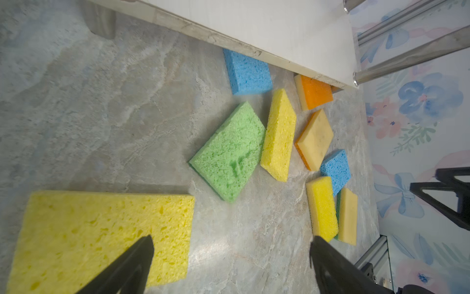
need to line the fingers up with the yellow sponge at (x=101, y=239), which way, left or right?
Left.

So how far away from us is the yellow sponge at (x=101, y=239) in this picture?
131 mm.

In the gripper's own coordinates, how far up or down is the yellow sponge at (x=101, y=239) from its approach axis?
30 mm down.

